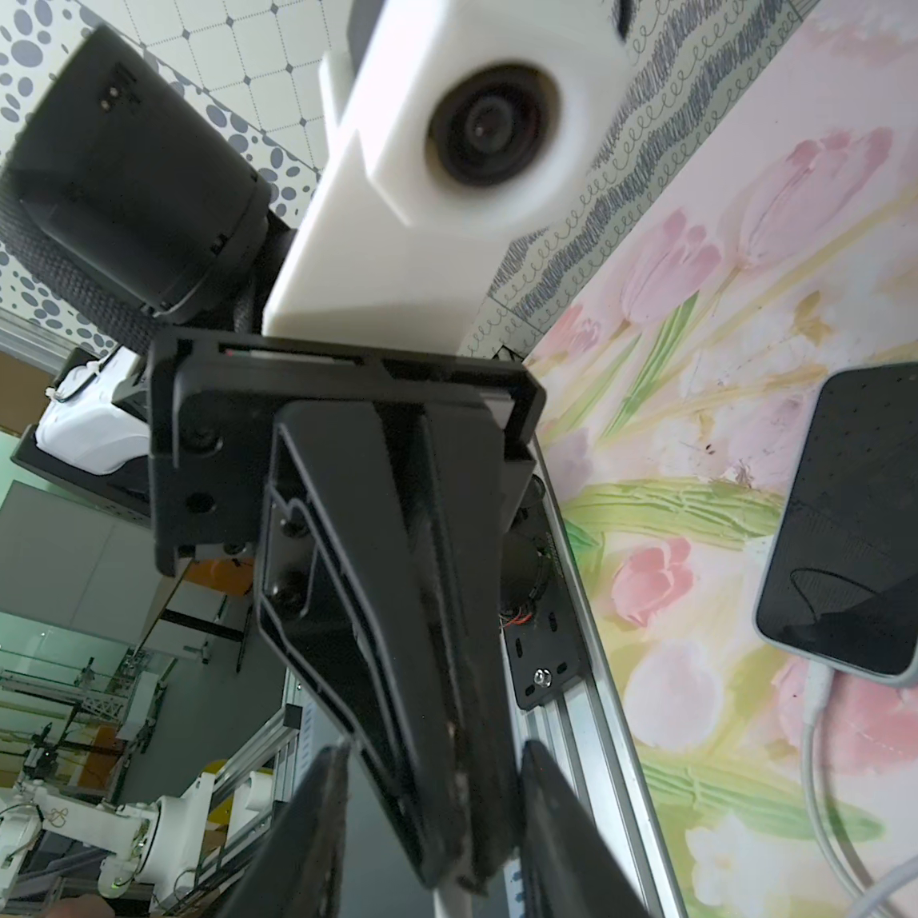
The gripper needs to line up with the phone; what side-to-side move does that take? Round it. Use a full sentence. Lining my fingers up with the phone takes a sideways move of 9 in to the right.
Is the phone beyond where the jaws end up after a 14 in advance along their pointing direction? no
